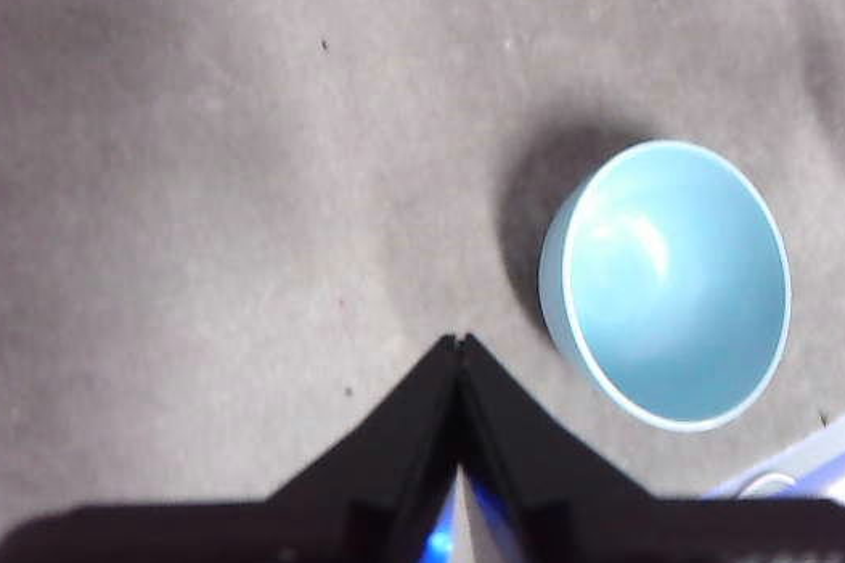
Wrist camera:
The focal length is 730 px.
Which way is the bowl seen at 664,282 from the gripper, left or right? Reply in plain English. From the hand's current position, the bowl seen at 664,282 is to the right.
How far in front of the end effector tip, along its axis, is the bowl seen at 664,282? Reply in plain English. To be level with the bowl seen at 664,282, the gripper must still advance 232 millimetres.
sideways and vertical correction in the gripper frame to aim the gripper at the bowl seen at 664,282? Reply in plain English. Aligning the claw with the bowl seen at 664,282 in the end effector's frame takes 105 millimetres to the right and 94 millimetres down.
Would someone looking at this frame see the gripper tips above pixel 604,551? Yes.
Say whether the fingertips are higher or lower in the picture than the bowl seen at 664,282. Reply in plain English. In the picture, the fingertips appear lower than the bowl seen at 664,282.
